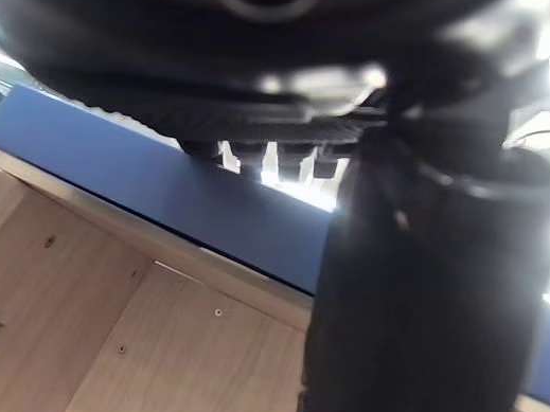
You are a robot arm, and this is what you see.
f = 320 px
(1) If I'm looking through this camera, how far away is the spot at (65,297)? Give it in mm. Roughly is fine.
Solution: 351
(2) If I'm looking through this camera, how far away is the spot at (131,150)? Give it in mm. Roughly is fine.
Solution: 154
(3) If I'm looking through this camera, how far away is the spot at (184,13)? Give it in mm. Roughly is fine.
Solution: 48
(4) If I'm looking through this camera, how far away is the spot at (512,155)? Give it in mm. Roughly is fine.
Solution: 51
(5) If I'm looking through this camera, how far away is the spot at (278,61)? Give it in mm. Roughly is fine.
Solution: 51
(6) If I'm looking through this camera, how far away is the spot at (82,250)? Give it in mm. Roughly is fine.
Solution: 342
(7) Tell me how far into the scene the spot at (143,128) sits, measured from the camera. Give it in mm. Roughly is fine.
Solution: 154
